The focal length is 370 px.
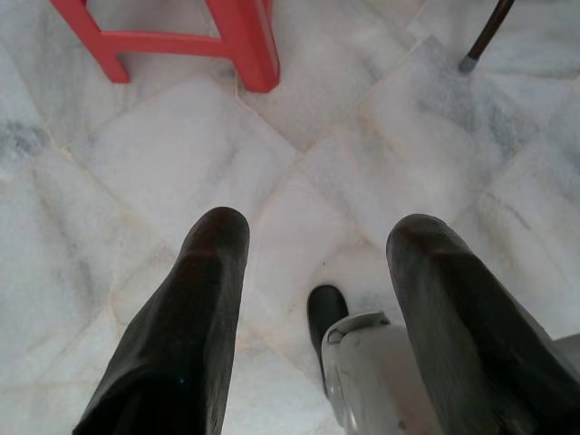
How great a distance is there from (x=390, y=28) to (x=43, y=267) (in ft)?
2.595

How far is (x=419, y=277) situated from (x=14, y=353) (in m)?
0.819

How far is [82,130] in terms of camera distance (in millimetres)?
701

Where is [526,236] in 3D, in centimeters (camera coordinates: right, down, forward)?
(41.7, 3.2, 64.0)

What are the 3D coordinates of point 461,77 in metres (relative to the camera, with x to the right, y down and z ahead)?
(0.320, -0.261, 0.676)

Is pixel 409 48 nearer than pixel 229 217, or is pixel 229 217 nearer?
pixel 229 217

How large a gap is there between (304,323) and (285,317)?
3.6cm

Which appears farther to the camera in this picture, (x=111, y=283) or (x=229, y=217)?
(x=111, y=283)

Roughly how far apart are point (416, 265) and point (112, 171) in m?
0.708

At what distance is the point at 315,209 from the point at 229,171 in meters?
0.172

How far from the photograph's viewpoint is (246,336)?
636 mm

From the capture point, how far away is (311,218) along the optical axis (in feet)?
2.148

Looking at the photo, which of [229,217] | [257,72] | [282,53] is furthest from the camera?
[282,53]

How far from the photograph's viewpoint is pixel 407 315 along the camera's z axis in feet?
0.304

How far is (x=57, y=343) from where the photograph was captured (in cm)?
65.9

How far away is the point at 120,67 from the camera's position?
0.656 metres

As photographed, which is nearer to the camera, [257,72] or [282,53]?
[257,72]

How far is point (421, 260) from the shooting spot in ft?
0.273

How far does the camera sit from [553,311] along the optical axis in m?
0.624

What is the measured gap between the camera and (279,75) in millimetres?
684

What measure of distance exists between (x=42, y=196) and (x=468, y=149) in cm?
79.7

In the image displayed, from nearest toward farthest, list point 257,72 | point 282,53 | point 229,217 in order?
1. point 229,217
2. point 257,72
3. point 282,53

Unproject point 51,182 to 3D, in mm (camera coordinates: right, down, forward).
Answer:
(-453, -67, 692)
